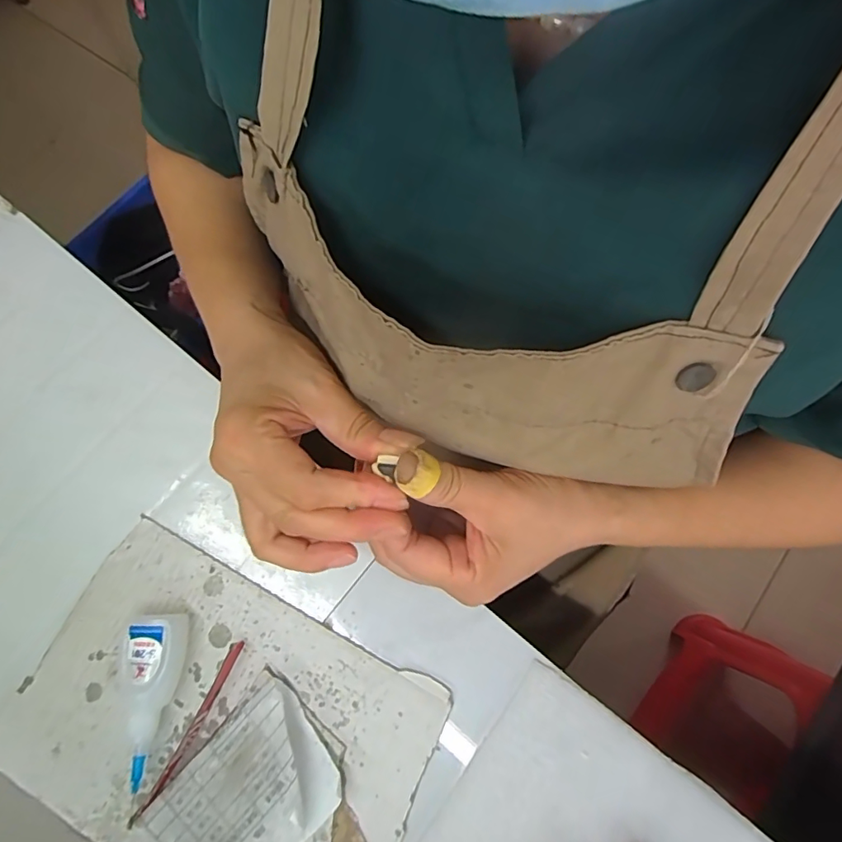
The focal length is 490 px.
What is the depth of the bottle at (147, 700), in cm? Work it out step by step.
Opposite edges: (158, 615), (136, 794)
Physical size: about 10.3 cm
Size in pixels = sqrt((158 - 136)^2 + (794 - 615)^2) = 180 px
Depth = focal length * physical size / size in pixels = 490 * 10.3 / 180 = 28.0 cm
